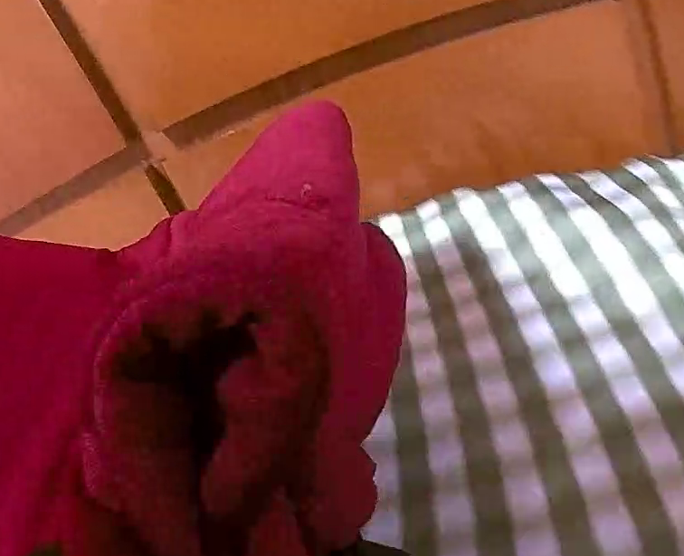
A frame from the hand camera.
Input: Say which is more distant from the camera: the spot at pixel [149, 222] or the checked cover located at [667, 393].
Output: spot at pixel [149, 222]
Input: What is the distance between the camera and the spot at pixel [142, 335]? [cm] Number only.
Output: 9.1
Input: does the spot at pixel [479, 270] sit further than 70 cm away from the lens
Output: No.
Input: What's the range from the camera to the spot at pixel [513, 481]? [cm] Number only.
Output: 21.1
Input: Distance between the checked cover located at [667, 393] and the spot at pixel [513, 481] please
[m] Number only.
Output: 0.083
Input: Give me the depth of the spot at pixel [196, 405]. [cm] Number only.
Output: 9.8
